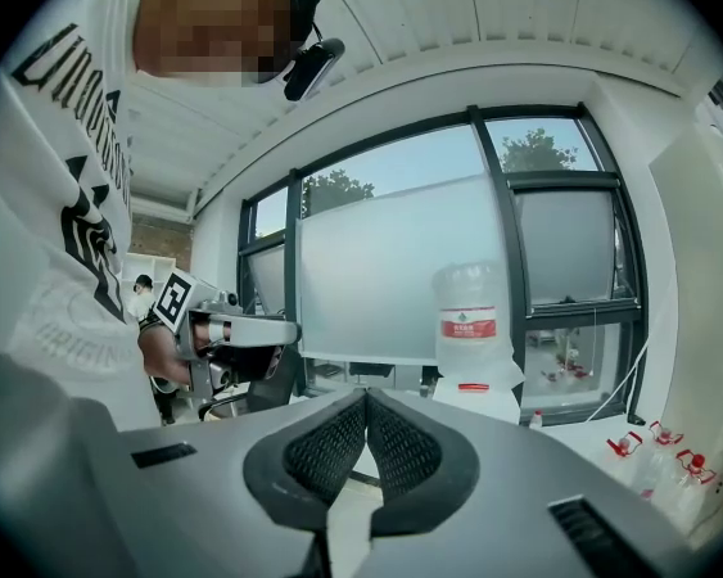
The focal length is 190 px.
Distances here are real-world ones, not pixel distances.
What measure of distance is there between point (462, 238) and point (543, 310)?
0.647 metres

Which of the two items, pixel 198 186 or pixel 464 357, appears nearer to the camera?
pixel 464 357

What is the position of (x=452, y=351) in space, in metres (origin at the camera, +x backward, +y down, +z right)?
(-0.624, 0.219, 0.321)

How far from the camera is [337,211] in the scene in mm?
1575

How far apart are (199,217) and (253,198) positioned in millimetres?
1093

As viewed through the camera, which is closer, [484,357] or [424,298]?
[484,357]

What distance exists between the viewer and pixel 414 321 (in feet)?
4.098

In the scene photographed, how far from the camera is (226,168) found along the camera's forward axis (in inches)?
71.83

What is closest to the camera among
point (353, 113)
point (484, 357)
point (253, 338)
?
point (253, 338)

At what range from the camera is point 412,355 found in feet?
4.091

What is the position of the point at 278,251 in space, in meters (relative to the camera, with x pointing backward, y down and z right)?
(-1.909, -0.395, -0.865)

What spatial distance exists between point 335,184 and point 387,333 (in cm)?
136.1

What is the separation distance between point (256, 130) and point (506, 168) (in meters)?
2.206

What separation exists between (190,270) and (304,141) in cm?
248.5

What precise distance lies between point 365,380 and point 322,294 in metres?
0.795

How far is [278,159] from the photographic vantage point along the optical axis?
1.647 m

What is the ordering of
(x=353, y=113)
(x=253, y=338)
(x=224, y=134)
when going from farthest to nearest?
(x=224, y=134)
(x=353, y=113)
(x=253, y=338)

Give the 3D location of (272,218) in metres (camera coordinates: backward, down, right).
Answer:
(-2.038, -0.798, -1.008)

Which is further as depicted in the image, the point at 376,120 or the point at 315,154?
the point at 315,154

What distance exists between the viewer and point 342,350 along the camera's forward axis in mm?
1497

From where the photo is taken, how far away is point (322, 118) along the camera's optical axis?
1256mm

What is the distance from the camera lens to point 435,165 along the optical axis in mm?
1222

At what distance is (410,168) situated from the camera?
1.312 meters
